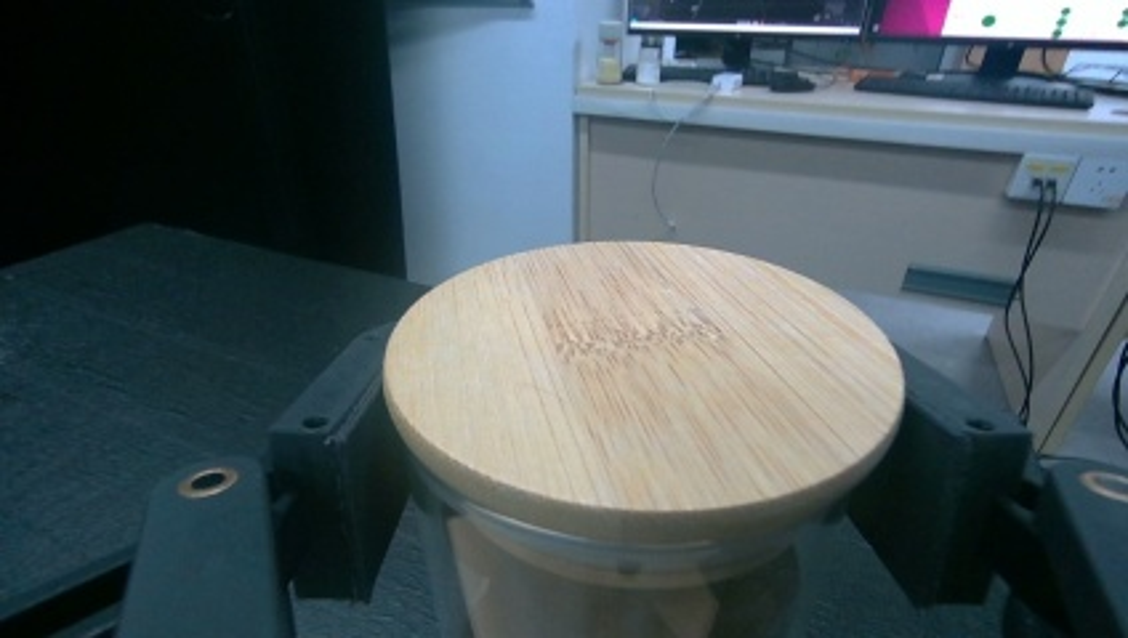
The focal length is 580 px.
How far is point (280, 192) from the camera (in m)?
1.477
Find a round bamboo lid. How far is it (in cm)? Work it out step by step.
Position in the image: (645, 392)
Opposite edges: (387, 392), (903, 392)
Size in pixels = 903 - 387 = 516 px
True size: about 6.0 cm
Depth = focal length * true size / size in pixels = 580 * 6.0 / 516 = 6.7 cm
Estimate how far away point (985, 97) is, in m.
1.235
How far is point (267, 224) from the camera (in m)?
1.507
